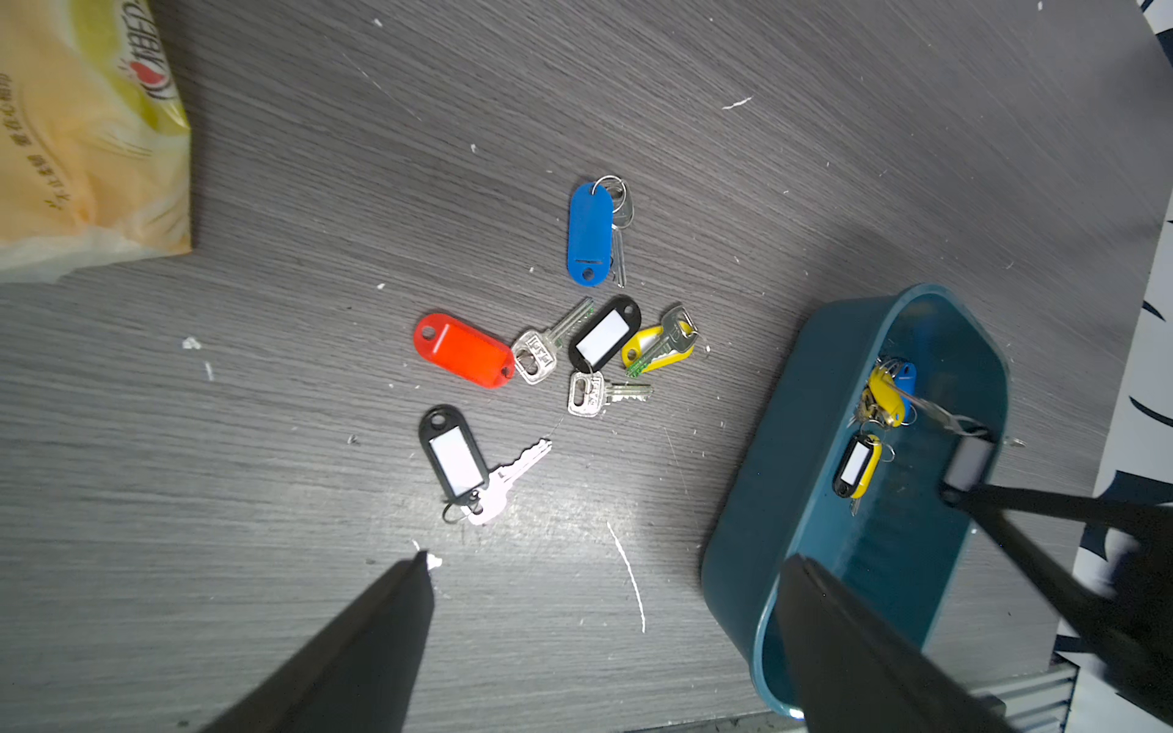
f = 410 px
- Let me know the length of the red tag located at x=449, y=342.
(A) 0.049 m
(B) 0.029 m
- A
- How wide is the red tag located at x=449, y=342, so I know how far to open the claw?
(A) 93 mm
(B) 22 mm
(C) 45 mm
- B
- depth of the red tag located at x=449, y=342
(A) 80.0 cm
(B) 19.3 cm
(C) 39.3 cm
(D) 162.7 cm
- B
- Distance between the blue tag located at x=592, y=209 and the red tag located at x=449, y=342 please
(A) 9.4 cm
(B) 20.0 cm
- A
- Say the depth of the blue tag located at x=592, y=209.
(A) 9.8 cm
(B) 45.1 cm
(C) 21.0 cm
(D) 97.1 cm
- C
